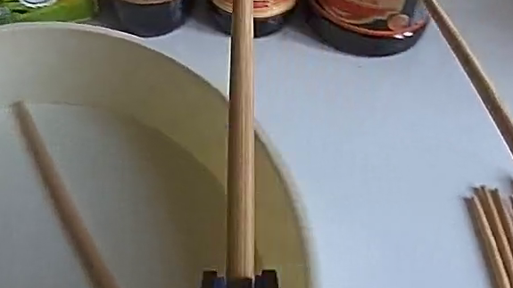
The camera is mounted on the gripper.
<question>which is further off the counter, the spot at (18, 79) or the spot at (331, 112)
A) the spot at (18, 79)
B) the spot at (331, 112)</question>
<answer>A</answer>
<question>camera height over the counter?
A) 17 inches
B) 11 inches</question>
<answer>B</answer>
